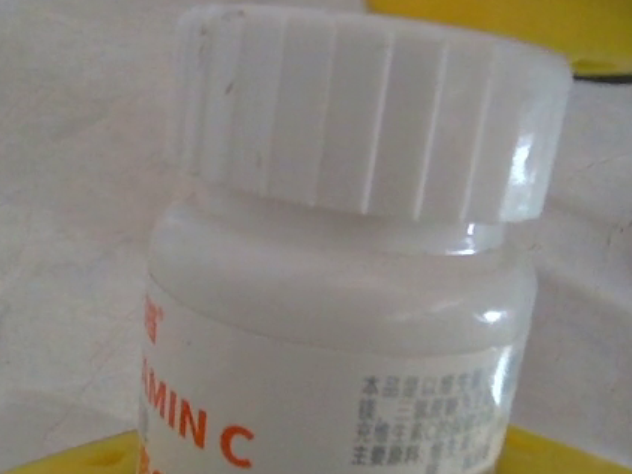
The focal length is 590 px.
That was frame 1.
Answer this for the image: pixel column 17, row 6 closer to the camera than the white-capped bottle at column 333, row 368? no
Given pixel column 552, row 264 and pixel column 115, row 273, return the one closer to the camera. pixel column 115, row 273
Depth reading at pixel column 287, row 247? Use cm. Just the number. 5.6
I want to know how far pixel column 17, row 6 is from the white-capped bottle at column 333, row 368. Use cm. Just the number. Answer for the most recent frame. 46.9
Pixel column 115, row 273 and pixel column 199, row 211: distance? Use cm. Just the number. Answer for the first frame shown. 29.9
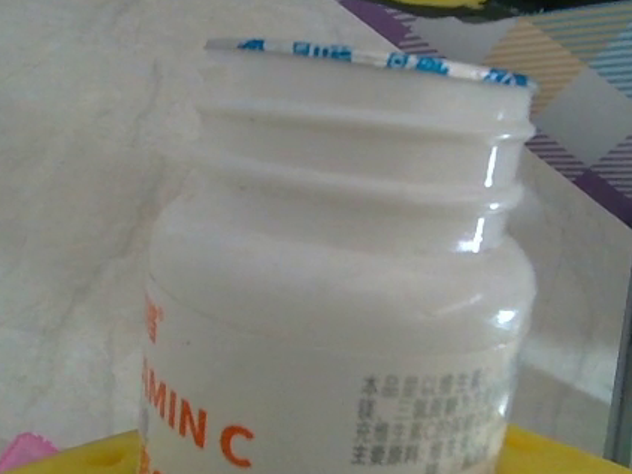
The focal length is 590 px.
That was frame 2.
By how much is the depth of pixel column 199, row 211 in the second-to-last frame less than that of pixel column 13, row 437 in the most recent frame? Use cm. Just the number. 22.5
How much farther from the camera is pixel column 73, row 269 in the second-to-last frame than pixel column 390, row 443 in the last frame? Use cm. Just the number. 27.7
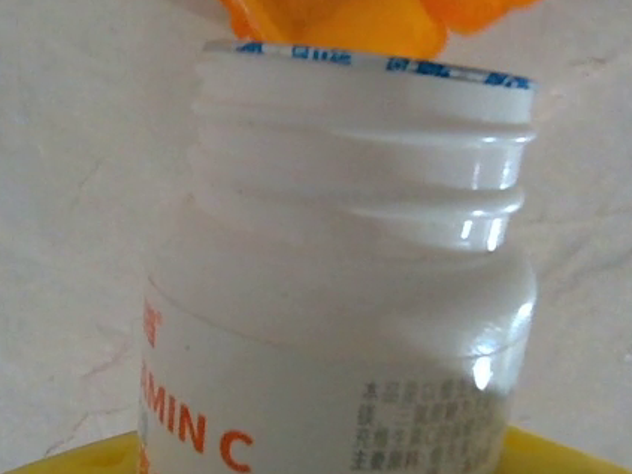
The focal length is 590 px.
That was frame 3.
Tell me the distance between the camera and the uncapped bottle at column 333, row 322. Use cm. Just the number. 5.9
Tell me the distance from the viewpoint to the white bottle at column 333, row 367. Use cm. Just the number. 5.9
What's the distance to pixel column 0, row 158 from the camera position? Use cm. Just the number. 12.7
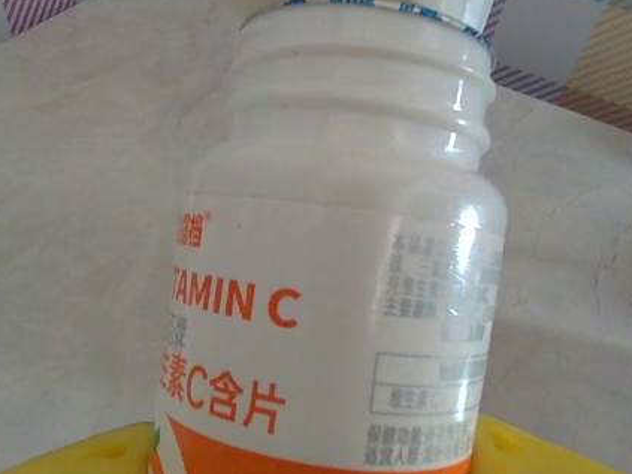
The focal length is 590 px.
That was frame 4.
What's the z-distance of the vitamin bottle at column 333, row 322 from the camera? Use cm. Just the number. 6.4
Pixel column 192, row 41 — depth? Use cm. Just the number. 55.0
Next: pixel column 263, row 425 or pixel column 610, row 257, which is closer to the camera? pixel column 263, row 425
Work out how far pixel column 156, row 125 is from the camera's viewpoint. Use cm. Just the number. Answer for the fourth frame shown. 45.6
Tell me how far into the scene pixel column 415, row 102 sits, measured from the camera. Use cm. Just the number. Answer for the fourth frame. 6.6
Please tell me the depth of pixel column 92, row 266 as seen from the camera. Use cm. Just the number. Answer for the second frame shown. 35.1
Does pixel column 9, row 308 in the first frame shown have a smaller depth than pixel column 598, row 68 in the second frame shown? yes
